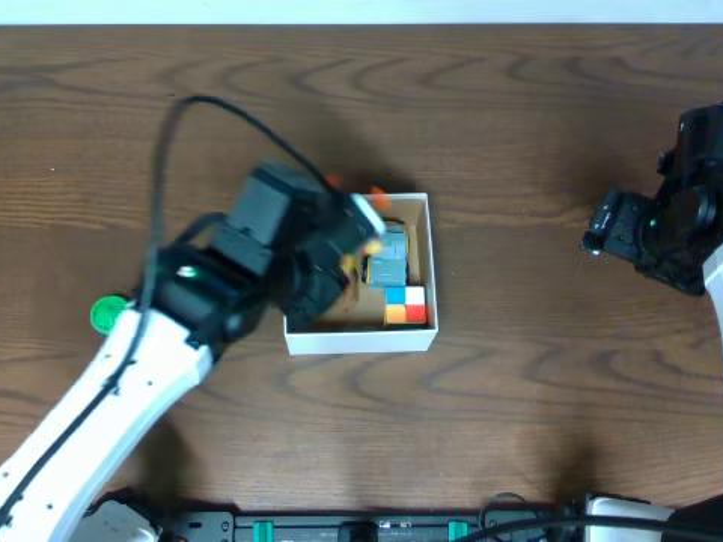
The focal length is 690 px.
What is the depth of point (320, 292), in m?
0.63
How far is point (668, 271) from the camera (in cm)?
67.0
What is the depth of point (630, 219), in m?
0.68
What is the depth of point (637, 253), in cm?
67.2
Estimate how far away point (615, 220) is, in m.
0.68
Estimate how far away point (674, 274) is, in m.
0.67
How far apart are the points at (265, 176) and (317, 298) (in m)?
0.16
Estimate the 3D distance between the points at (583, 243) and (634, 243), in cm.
5.0
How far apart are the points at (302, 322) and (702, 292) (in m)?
0.40
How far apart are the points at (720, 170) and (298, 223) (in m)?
0.34
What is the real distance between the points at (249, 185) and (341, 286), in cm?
15.7
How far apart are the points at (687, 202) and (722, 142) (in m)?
0.07
